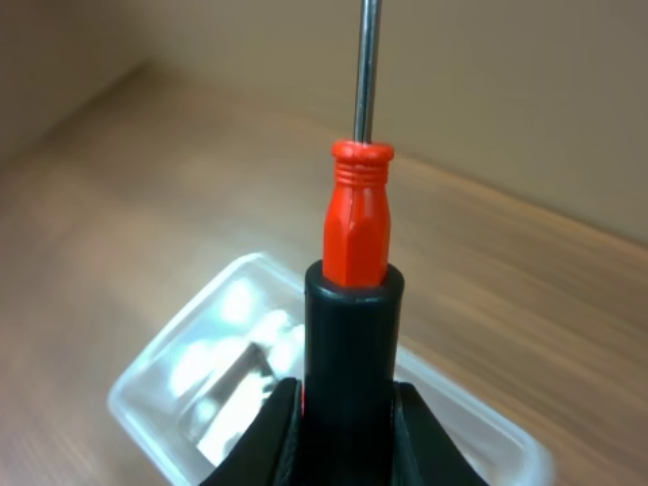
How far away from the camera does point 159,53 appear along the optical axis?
0.860 metres

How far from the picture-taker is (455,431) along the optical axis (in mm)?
400

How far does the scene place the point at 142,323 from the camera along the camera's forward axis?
53.0 centimetres

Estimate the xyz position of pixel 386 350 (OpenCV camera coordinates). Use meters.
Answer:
(0.012, 0.020, 0.080)

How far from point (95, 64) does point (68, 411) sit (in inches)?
24.52

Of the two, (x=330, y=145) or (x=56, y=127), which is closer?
(x=330, y=145)

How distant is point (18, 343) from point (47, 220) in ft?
0.648

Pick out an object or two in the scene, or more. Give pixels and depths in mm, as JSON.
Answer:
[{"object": "red-and-black screwdriver", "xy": [359, 215], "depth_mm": 75}]

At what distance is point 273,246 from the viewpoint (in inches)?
22.06

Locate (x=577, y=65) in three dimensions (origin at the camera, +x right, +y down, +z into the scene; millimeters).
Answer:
(226, -158, 375)

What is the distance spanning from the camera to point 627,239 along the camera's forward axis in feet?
1.554

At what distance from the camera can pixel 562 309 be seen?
0.445 m

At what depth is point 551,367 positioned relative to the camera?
1.359 ft

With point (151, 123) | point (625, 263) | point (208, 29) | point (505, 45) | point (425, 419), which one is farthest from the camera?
point (151, 123)

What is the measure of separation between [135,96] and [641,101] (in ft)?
2.555

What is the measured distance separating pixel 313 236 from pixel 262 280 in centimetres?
12.1

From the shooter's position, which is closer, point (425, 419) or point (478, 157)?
point (425, 419)

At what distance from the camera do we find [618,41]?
33.9 centimetres
